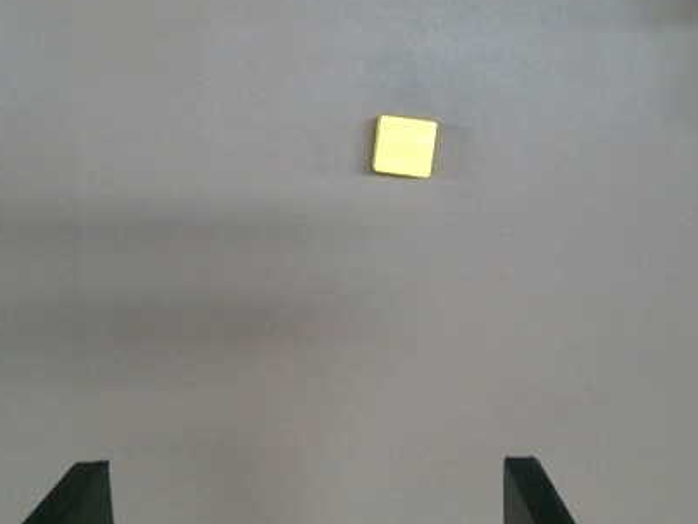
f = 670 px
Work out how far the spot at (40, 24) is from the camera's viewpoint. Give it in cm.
60.7 cm.
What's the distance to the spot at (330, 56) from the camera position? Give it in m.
0.612 m.
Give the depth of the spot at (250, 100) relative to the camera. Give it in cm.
62.2 cm.
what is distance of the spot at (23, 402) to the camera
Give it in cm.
69.2 cm.
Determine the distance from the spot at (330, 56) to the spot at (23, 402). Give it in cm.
46.9 cm.
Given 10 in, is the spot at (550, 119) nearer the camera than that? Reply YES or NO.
NO.
